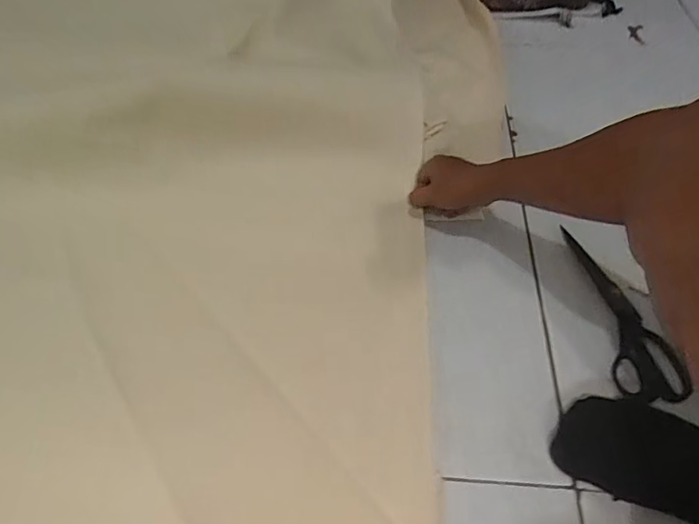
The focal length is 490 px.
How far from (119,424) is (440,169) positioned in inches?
18.44

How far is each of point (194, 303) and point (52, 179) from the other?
29.3 cm

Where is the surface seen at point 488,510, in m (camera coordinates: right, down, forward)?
(0.132, 0.236, 0.462)

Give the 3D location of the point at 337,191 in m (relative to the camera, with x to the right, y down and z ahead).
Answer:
(-0.020, -0.113, 0.786)

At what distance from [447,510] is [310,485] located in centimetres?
13.3

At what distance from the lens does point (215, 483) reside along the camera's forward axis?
0.468 m

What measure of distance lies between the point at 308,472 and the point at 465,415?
174 millimetres

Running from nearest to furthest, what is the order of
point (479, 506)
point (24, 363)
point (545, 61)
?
point (479, 506), point (24, 363), point (545, 61)

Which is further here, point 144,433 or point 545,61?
point 545,61

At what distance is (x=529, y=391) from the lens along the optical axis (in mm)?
539

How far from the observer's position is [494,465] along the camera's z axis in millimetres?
488

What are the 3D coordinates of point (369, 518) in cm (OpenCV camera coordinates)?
(1.8, 24.3, 46.0)

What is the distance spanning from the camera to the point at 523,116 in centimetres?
105.4

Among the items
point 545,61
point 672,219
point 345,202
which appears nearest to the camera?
point 672,219

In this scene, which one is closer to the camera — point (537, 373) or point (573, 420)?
point (573, 420)

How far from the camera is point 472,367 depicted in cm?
55.3

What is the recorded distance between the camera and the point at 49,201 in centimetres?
67.2

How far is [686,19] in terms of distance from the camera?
4.508 feet

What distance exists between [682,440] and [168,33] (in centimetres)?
120.5

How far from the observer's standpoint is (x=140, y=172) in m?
0.655

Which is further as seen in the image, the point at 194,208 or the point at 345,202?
the point at 345,202

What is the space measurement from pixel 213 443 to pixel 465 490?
0.826 ft

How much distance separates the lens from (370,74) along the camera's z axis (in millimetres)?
737
